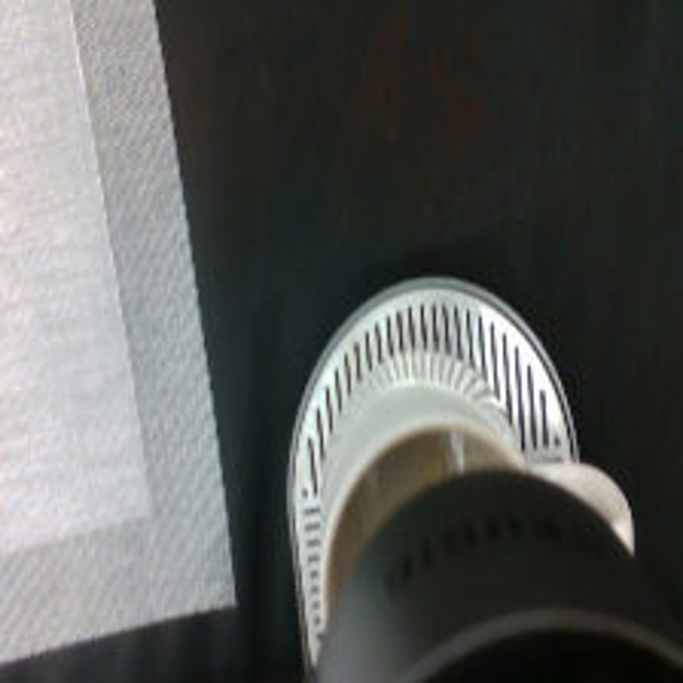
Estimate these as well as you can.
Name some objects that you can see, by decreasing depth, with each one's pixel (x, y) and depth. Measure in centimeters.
1. white paper napkin: [114, 507]; 41.6 cm
2. white cup: [394, 446]; 30.2 cm
3. black cylindrical object: [489, 574]; 15.6 cm

